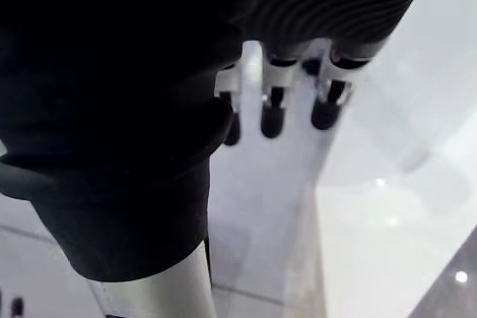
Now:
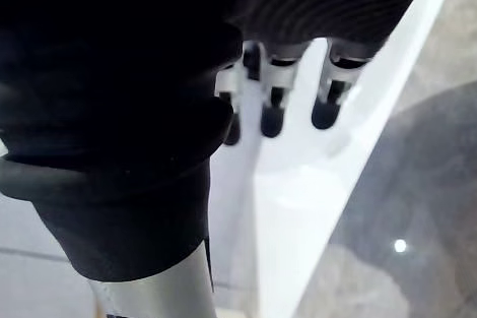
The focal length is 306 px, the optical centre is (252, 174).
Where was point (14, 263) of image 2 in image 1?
hidden
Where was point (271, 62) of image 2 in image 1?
on the gripper
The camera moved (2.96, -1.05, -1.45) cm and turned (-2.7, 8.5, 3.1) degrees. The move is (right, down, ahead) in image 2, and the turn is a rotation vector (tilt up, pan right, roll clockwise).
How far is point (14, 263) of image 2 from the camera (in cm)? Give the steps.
In image 1: hidden, so can't triangulate
Depth by eye ≈ 68.6 cm
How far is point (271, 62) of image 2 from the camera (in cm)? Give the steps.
In image 1: it moves with the camera, so can't triangulate
Depth by eye ≈ 12.1 cm
